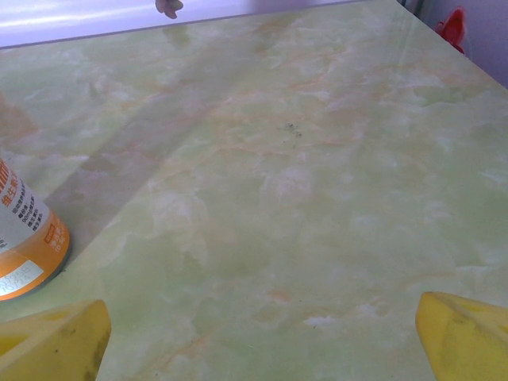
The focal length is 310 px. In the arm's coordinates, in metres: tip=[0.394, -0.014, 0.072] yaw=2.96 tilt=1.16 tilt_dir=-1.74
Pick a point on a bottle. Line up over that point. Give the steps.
Bottle: pixel (34, 236)
Spot straight below the gripper: (269, 361)
Gap right in the picture ≈ -0.112 m
Gap up in the picture ≈ 0.051 m
Picture right, in the arm's axes = (cos(yaw), sin(yaw)) = (cos(2.96), sin(2.96)) = (-0.984, 0.181)
Picture up, in the arm's axes = (-sin(yaw), cos(yaw)) = (-0.181, -0.984)
Move = gap right × picture right + gap up × picture up = -0.112 × (-0.984, 0.181) + 0.051 × (-0.181, -0.984) = (0.101, -0.070) m
Target = tip + move = (0.394, -0.014) + (0.101, -0.070) = (0.495, -0.084) m
Distance to move = √(0.101² + (-0.070)²) = 0.123 m
Already lined up (within 0.02 m)? 0.123 ≥ 0.02, so no
